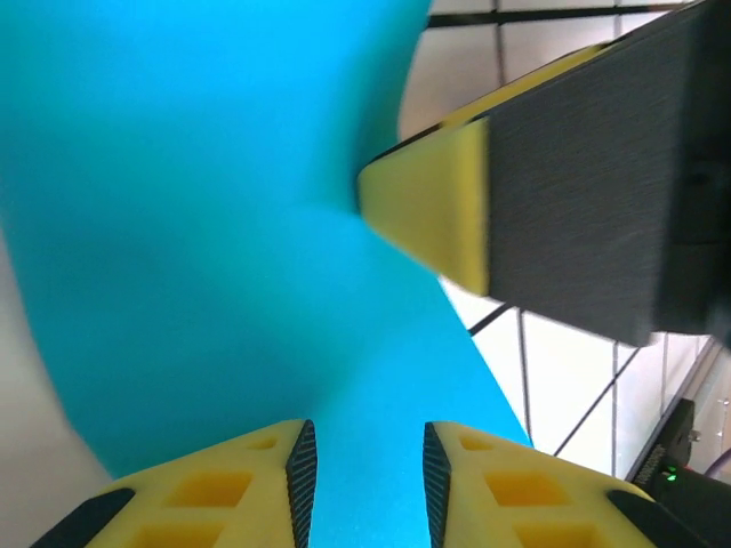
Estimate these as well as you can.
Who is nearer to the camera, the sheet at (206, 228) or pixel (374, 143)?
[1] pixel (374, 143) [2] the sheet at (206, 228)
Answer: 2
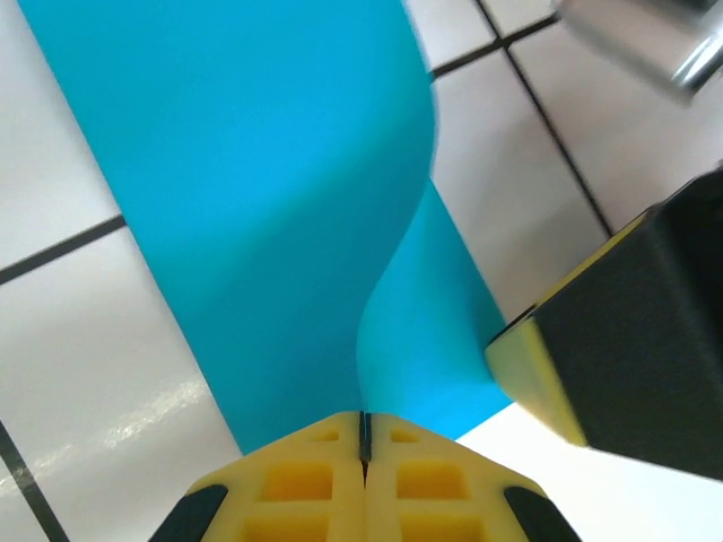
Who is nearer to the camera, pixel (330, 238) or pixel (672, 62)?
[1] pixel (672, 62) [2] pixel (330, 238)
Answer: 1
